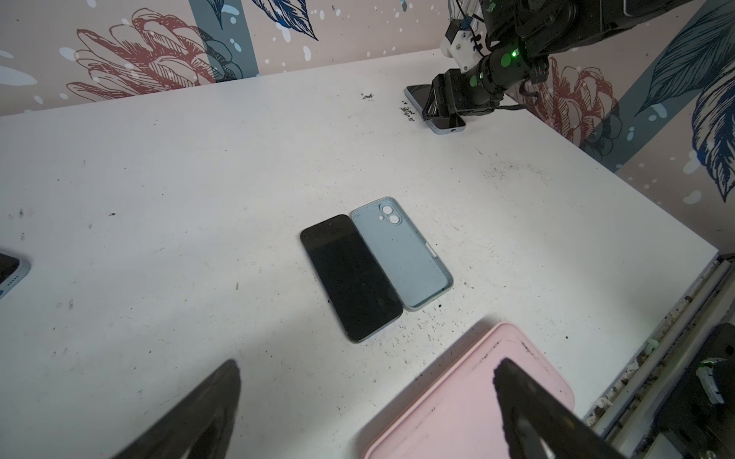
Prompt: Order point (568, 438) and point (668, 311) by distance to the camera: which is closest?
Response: point (568, 438)

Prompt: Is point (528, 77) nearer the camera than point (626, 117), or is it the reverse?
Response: point (528, 77)

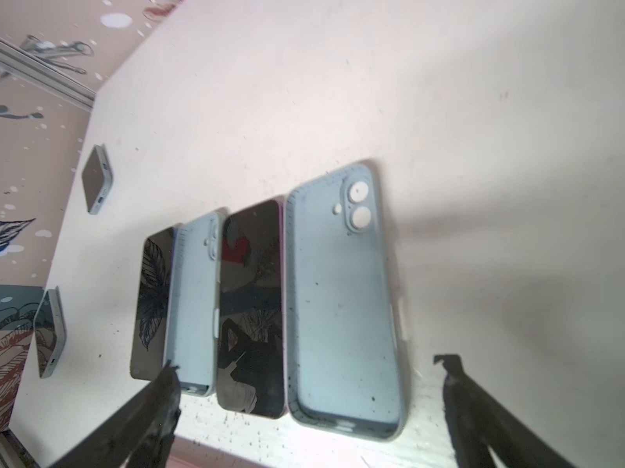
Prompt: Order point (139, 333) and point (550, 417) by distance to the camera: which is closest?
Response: point (550, 417)

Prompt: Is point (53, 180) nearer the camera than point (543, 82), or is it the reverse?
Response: point (543, 82)

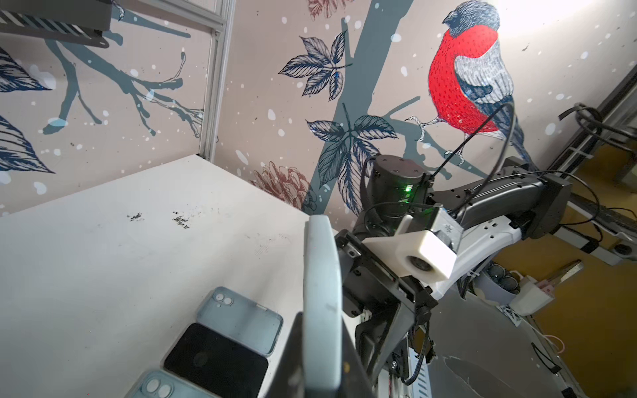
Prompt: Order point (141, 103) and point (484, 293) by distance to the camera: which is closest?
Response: point (141, 103)

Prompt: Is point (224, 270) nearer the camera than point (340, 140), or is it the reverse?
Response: point (224, 270)

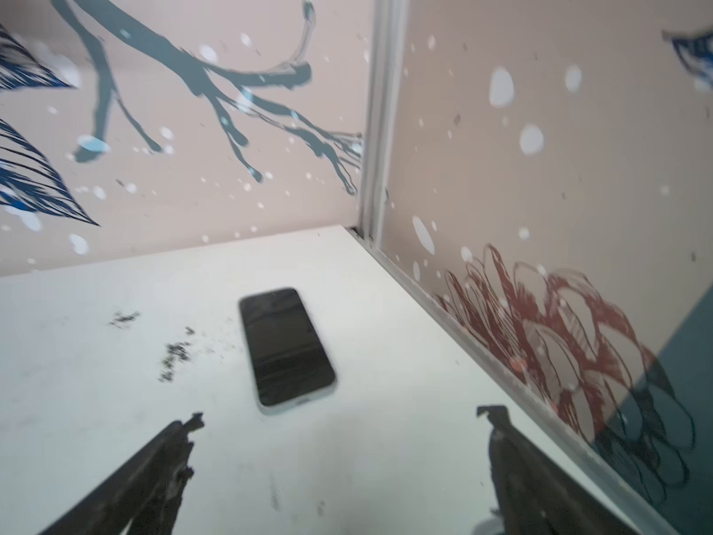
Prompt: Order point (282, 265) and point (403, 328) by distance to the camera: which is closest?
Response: point (403, 328)

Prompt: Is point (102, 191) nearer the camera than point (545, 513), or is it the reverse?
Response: point (545, 513)

